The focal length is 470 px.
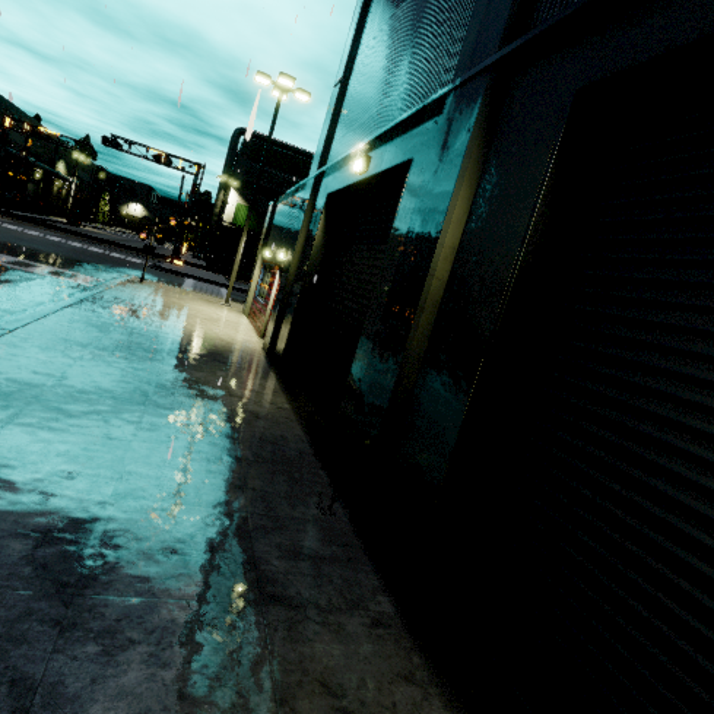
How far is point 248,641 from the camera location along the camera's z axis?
3.11 metres

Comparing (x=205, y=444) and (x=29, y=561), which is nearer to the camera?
(x=29, y=561)

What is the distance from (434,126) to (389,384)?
354cm

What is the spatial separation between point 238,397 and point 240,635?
532 centimetres

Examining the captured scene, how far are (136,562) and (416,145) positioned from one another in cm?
597

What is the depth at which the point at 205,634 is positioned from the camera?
3057 millimetres

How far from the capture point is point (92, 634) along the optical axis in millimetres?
2796

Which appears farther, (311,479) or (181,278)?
(181,278)

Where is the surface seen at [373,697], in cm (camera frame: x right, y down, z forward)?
(9, 211, 300)

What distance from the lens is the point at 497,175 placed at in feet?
14.6

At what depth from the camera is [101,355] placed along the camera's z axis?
817 cm

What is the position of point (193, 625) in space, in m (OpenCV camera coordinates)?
(-1.08, 1.75, 3.09)

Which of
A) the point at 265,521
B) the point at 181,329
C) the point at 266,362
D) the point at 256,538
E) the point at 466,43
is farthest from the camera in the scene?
the point at 181,329

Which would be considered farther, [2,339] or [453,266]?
[2,339]

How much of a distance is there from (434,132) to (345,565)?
5.25 meters

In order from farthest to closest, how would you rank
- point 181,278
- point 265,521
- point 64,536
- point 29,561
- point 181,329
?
point 181,278, point 181,329, point 265,521, point 64,536, point 29,561

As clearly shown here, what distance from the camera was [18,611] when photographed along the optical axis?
278 cm

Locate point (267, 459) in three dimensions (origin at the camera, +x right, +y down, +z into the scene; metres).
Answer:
(-1.16, 1.30, 6.01)

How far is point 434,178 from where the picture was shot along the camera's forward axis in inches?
206

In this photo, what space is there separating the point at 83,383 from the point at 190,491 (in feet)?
10.4

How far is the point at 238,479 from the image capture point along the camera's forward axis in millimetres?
5234

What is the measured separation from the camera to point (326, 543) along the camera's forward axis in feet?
14.8

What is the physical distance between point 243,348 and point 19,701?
10573 millimetres
